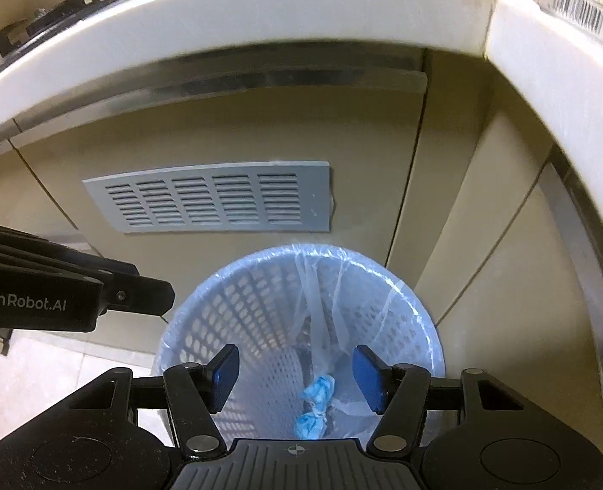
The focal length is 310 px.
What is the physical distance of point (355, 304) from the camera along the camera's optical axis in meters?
0.316

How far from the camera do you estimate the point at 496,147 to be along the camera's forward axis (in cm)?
16.3

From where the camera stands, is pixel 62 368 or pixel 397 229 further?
pixel 62 368

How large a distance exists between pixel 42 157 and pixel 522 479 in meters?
0.356

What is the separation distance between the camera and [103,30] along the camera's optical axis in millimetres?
118

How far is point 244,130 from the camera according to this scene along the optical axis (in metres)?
0.204

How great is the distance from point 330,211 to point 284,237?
2.24 inches

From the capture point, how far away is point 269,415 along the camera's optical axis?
0.361 m

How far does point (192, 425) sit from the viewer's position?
59 millimetres

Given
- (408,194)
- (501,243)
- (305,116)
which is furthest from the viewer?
(408,194)

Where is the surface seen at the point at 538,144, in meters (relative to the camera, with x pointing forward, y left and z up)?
(0.118, -0.113, 0.052)

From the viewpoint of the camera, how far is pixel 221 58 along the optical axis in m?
0.161

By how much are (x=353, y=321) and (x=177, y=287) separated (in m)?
0.228

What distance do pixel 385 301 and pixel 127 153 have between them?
0.256 m

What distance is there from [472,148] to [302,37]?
136mm

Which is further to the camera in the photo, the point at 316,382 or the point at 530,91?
the point at 316,382

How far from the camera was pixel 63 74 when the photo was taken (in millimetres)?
135

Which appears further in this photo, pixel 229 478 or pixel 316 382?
pixel 316 382

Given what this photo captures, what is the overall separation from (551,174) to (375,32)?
0.102 metres

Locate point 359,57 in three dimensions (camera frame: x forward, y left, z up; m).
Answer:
(0.156, -0.033, 0.105)

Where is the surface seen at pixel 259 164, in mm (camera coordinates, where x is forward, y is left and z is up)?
(227, 30, 59)

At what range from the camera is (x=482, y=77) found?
0.150m

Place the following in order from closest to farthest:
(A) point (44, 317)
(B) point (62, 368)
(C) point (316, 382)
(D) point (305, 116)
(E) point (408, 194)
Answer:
(A) point (44, 317), (D) point (305, 116), (E) point (408, 194), (C) point (316, 382), (B) point (62, 368)
